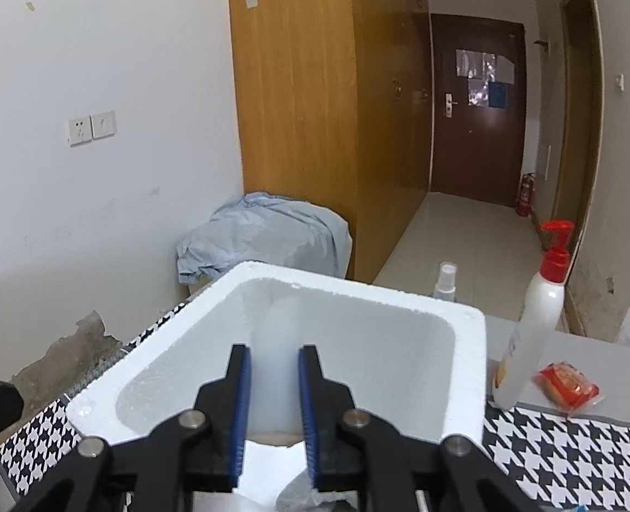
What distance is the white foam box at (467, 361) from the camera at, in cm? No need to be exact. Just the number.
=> 16
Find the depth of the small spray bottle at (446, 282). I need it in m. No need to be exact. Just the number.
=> 0.32
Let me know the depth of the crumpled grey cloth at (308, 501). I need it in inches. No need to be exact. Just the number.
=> 5
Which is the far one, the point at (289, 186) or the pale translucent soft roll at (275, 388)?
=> point at (289, 186)
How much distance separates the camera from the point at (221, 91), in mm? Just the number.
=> 1336
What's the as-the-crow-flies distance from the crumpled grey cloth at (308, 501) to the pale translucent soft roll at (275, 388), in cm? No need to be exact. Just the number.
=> 6
